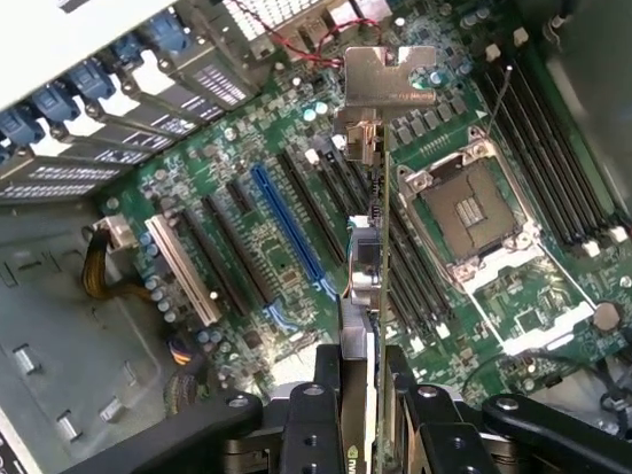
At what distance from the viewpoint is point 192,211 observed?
32.6cm

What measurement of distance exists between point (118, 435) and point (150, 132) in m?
0.174

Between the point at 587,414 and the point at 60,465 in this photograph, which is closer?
the point at 60,465

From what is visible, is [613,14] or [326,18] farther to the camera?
[326,18]

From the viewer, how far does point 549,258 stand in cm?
31.3

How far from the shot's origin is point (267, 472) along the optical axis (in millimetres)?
100

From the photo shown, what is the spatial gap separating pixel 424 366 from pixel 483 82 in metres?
0.205

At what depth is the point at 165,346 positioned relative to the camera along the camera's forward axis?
0.332 m

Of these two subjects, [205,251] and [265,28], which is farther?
[205,251]

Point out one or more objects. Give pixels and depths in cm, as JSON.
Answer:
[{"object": "square socket", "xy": [465, 204], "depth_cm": 31.2}, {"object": "gpu", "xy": [367, 263], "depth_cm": 15.1}]

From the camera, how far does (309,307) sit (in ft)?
1.078

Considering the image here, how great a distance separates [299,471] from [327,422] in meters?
0.017

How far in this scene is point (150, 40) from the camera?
0.662 ft

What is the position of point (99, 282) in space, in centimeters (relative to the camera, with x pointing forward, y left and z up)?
(26.8, 12.8, -2.7)

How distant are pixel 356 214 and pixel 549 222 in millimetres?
135

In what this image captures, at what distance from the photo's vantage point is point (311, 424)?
92 millimetres

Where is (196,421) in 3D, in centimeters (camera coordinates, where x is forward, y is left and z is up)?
(9.4, 2.5, -3.8)

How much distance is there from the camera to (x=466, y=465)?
0.249 feet
